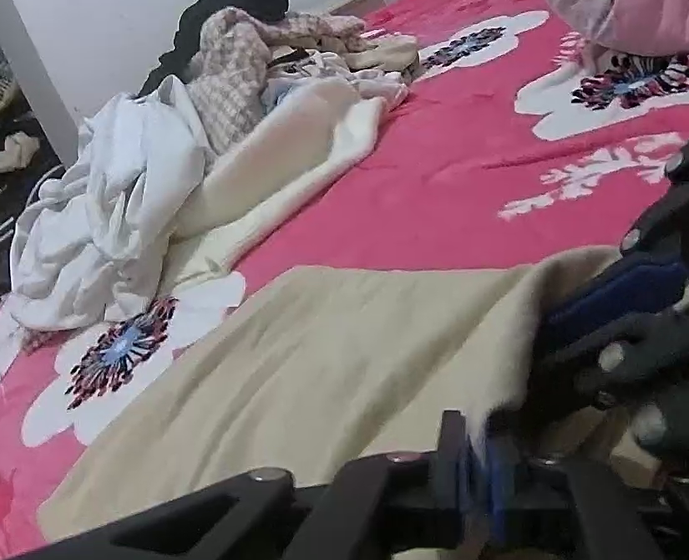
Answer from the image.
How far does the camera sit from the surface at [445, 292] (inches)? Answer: 11.3 in
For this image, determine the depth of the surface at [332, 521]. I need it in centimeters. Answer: 8.6 cm
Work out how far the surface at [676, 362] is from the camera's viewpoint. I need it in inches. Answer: 4.3 in
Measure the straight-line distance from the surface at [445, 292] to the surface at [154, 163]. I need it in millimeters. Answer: 375 mm
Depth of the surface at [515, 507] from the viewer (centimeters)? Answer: 9.7 cm
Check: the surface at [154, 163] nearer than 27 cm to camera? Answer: no
